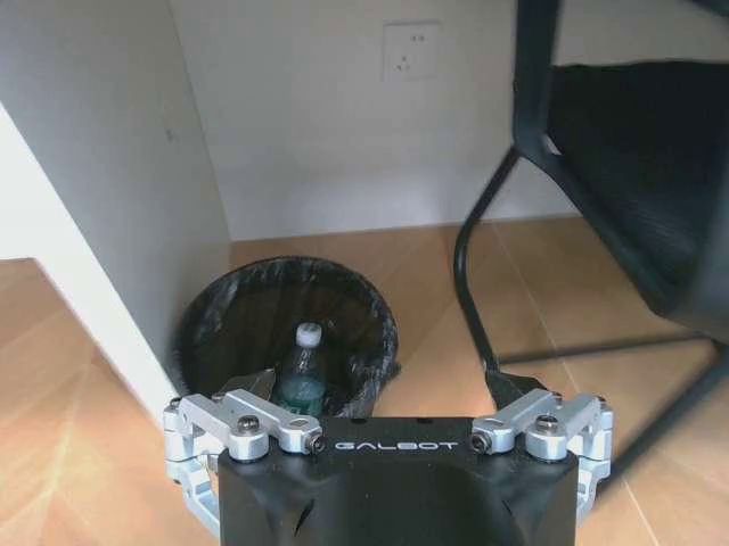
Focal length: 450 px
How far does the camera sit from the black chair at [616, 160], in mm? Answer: 492 mm.
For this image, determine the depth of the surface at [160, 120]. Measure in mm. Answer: 567 mm.
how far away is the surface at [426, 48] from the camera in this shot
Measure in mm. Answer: 775 mm.
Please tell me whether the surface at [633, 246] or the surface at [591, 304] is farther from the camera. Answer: The surface at [591, 304].
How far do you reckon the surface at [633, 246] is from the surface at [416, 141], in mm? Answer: 565 mm.
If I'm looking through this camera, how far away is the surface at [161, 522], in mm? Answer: 664 mm.
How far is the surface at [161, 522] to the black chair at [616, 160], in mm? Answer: 789 mm.
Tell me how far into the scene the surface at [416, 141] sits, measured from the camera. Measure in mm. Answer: 915 mm.
